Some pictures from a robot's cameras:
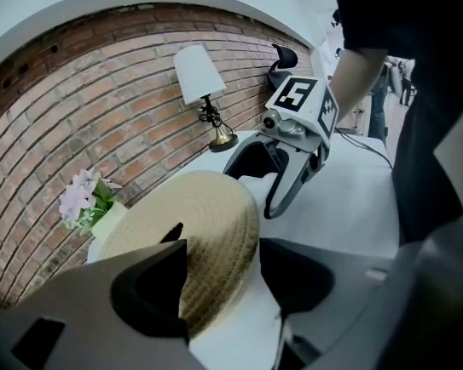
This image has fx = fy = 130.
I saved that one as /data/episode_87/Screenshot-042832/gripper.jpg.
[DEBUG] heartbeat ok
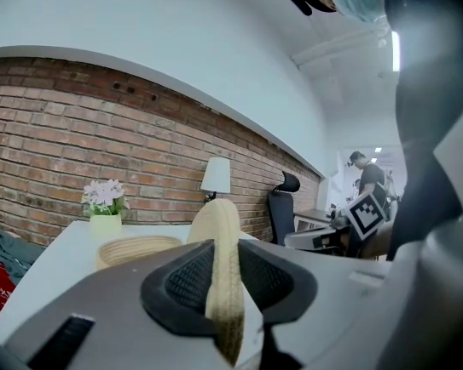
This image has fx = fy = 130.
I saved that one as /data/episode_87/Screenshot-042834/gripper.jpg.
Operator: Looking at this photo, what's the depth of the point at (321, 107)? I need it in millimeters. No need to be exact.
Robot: 2070 mm
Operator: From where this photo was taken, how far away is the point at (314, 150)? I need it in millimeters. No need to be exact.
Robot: 1640 mm
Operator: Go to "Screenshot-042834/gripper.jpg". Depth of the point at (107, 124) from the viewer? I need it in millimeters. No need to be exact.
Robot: 381 mm
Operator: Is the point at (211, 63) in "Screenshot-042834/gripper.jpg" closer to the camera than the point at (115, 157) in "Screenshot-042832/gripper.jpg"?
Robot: no
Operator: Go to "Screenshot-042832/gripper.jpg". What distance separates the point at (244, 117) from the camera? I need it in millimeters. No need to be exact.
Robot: 688 mm
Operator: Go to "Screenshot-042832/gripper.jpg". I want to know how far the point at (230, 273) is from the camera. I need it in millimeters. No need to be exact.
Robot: 83 mm
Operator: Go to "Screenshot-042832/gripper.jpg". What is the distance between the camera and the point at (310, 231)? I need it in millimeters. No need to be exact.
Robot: 188 mm
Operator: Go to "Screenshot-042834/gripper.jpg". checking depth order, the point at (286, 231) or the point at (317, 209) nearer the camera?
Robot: the point at (286, 231)
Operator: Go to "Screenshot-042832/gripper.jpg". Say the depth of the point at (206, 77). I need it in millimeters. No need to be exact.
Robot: 326 mm
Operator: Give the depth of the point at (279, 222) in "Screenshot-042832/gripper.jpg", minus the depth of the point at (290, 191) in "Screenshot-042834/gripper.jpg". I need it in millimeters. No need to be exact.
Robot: -931 mm
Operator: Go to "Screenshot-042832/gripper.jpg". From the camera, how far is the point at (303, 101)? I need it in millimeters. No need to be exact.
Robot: 131 mm
